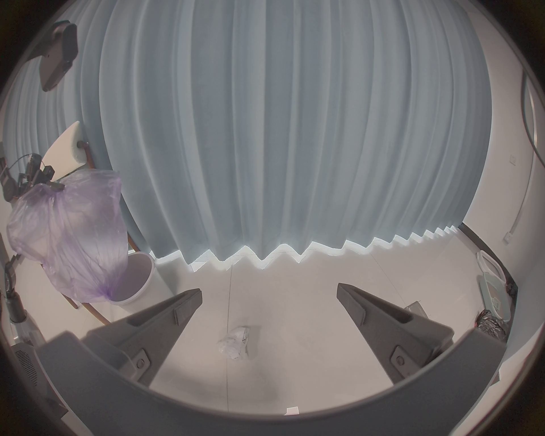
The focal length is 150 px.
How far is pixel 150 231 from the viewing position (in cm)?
60.4

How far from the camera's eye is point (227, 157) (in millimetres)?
503

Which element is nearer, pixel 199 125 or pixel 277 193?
pixel 199 125

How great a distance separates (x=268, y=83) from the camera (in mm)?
332

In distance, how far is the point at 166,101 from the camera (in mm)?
346

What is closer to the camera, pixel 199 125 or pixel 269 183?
pixel 199 125

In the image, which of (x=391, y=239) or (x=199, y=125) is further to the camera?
(x=391, y=239)

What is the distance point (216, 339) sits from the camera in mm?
421

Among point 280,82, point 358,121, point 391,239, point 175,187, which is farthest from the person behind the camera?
point 391,239

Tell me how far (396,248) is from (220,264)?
3.438ft

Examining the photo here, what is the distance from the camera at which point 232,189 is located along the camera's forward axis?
577mm

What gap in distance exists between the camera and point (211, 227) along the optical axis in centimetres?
56.3

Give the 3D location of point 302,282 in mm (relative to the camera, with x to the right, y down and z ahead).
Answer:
(139, 286, 631)

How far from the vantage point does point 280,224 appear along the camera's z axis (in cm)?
68.4

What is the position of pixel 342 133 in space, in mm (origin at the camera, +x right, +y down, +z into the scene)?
(236, -286, 426)

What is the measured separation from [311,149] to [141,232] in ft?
2.73

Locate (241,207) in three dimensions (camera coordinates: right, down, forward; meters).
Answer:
(-0.129, -0.051, 0.628)

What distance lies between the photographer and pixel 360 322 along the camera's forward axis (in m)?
0.07

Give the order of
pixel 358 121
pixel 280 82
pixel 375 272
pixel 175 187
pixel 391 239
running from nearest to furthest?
1. pixel 280 82
2. pixel 358 121
3. pixel 175 187
4. pixel 375 272
5. pixel 391 239

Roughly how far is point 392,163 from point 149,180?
1046mm

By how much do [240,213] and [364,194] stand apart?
1.825ft

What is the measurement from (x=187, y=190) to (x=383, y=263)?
3.369 ft

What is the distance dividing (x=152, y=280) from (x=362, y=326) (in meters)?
0.55
